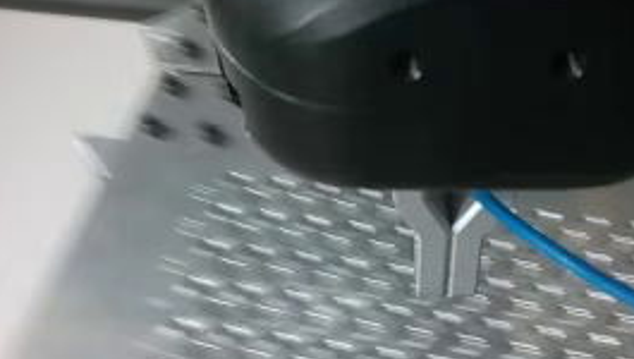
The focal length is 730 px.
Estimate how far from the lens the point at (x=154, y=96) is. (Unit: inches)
15.1
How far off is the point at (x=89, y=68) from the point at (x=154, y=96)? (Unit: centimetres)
10.6
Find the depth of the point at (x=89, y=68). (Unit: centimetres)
47.0
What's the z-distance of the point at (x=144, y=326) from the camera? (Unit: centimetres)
29.5
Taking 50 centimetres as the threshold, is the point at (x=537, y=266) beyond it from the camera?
No.
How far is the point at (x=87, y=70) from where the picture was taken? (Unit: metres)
0.469
